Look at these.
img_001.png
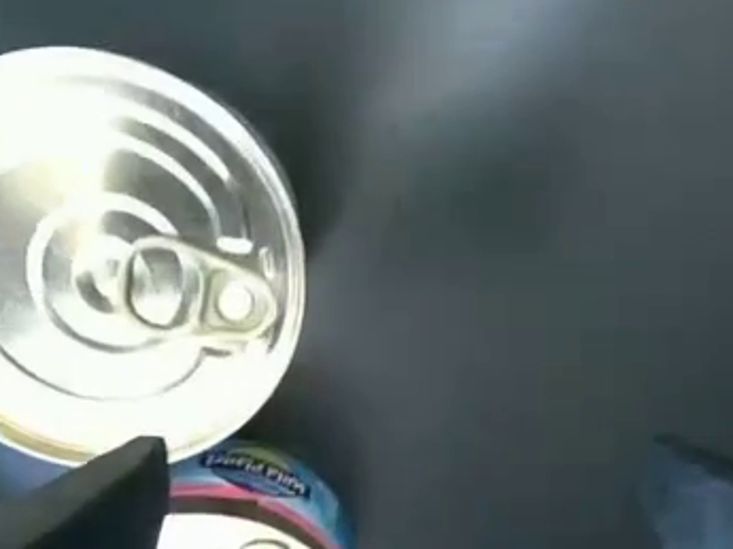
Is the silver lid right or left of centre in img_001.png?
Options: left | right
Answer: left
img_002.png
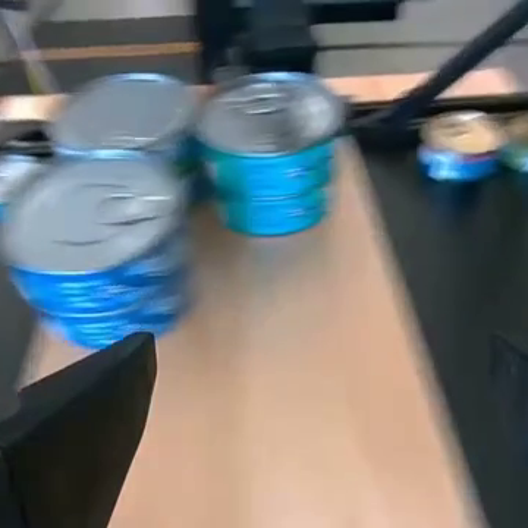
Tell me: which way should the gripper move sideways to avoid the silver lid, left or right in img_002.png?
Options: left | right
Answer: right
